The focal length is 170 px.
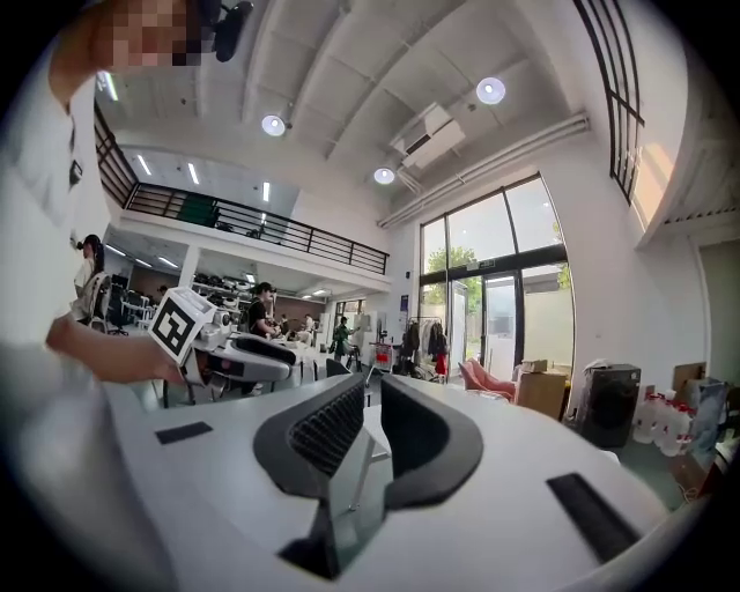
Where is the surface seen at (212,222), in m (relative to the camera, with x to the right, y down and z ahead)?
(-4.005, -1.704, 3.369)

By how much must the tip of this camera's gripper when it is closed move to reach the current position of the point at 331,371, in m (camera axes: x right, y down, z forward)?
(-0.437, 0.869, 1.737)

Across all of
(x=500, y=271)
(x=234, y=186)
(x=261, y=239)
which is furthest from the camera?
(x=234, y=186)

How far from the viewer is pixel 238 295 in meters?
3.441

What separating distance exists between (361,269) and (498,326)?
3.785 m

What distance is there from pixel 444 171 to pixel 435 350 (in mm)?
4791

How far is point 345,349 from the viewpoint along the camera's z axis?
12.987 ft

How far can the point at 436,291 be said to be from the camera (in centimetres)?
452.9

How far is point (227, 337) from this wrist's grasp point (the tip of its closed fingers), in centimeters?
22.8

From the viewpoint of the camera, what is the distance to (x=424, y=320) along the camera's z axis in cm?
431.6

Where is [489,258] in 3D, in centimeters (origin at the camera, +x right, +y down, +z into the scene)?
(264.1, -70.0, 342.9)

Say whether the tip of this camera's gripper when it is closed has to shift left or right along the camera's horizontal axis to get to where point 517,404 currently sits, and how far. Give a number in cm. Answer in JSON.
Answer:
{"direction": "right", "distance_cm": 170.3}

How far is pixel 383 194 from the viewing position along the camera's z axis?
20.016ft

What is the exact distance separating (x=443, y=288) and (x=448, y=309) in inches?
23.41

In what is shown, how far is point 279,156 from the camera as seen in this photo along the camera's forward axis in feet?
13.885

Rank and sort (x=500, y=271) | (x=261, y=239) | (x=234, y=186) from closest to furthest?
(x=500, y=271), (x=261, y=239), (x=234, y=186)

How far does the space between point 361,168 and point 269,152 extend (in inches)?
114.83

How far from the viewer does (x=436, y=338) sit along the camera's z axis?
3.647m

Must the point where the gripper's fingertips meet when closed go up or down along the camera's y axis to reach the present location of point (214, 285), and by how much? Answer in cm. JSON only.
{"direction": "up", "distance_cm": 16.4}

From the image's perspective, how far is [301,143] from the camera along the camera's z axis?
13.959 feet

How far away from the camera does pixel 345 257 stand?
5083 mm

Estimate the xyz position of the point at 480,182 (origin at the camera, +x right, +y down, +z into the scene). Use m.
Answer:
(2.655, -2.612, 3.442)

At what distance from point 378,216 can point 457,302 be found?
4.050 metres

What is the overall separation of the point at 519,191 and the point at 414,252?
314.6 cm

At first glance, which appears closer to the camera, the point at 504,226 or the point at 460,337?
the point at 504,226

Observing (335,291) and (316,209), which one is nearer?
(316,209)

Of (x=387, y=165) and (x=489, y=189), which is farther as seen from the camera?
(x=387, y=165)
